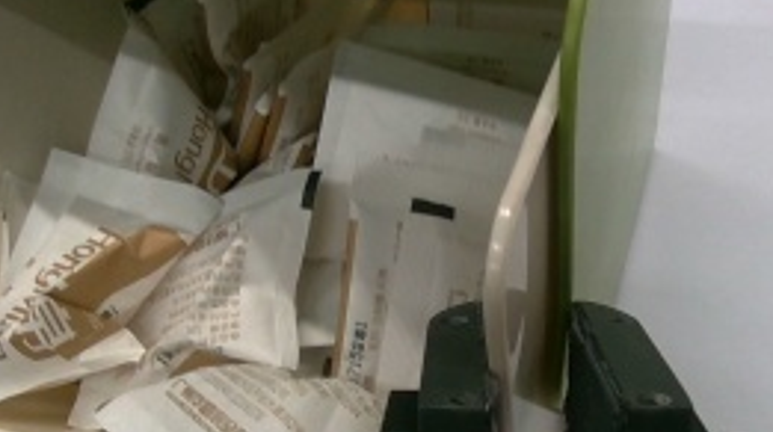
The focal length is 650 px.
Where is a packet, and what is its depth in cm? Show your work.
Location: (51, 335)
Edge pixels: (13, 276), (138, 343)
Span in pixels = √((138 − 13)² + (343 − 276)²) = 142 px
Actual span ≈ 2.6 cm
Distance from the camera = focal length × actual span ÷ span in pixels = 650 × 2.6 ÷ 142 = 11.9 cm
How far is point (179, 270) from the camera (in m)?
0.13
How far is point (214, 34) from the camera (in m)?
0.17
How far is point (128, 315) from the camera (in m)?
0.13
